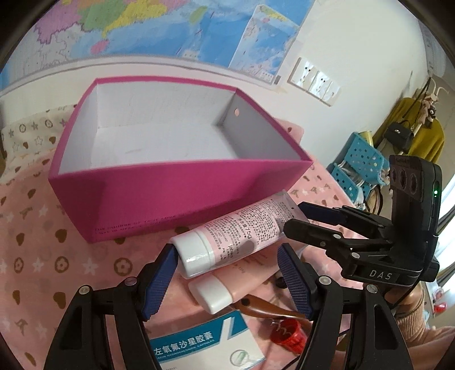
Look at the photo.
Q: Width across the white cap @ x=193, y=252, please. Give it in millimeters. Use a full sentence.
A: From the image, the width of the white cap @ x=193, y=252 is estimated at 19 millimeters.
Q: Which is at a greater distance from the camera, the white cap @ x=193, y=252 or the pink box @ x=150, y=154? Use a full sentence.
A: As for the white cap @ x=193, y=252 and the pink box @ x=150, y=154, the farther away is the pink box.
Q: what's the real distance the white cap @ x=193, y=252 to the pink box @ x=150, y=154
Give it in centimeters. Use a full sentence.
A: From the white cap @ x=193, y=252 to the pink box @ x=150, y=154 it is 21.4 centimeters.
